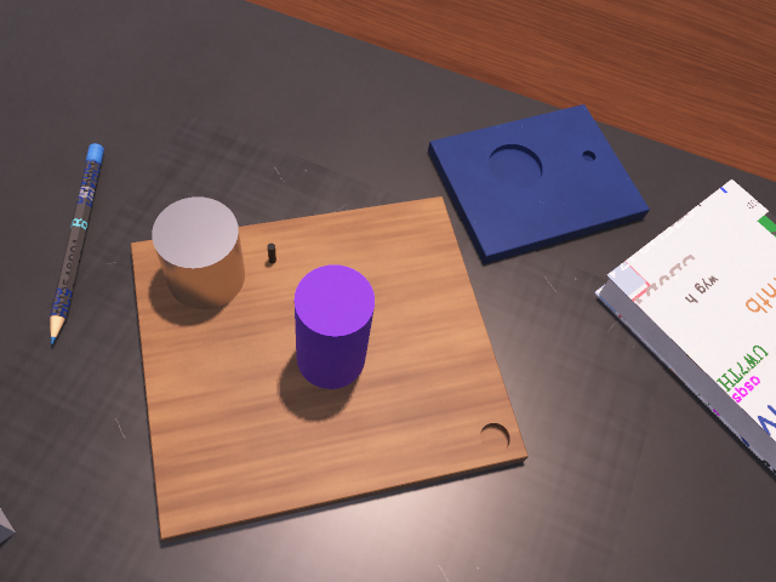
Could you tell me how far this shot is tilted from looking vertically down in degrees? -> 29°
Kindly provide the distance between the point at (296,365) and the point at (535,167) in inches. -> 8 inches
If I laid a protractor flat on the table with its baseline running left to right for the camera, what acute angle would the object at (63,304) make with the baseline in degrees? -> 90°
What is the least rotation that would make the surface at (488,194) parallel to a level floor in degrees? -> 0°
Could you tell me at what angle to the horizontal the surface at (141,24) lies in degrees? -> 0°
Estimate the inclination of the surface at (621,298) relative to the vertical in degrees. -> 2°
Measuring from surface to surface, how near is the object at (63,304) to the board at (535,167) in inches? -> 8 inches
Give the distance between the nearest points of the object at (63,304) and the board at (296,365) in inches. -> 1 inch
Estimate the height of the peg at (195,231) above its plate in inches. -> 2 inches
